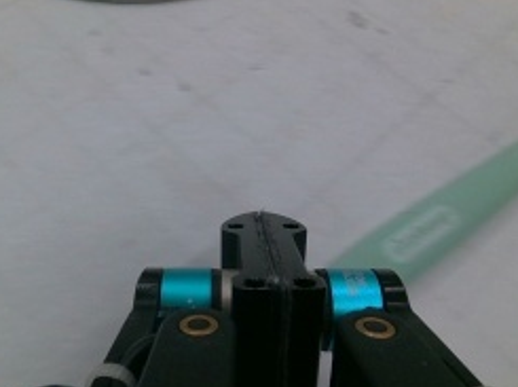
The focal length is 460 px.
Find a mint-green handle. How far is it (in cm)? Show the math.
Pixel: (421, 233)
Edge pixels: (452, 183), (479, 223)
Span in the image = sqrt((479 - 452)**2 + (223 - 183)**2) = 48 px
Physical span ~ 1.4 cm
Depth = focal length * physical span / span in the image = 460 * 1.4 / 48 = 13.4 cm
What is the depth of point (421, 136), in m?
0.146
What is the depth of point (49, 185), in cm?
12.9
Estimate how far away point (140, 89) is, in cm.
14.8
